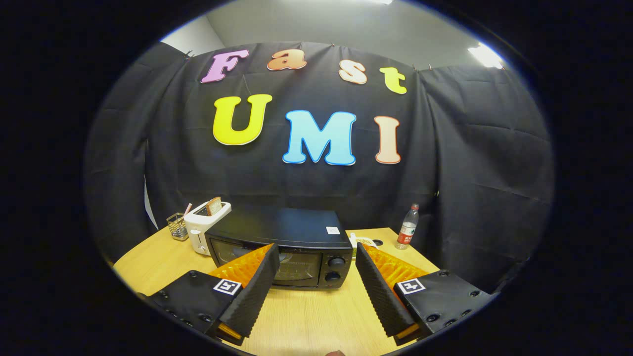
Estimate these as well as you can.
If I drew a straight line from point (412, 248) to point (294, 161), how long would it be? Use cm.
67.6cm
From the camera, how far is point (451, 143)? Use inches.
24.9in
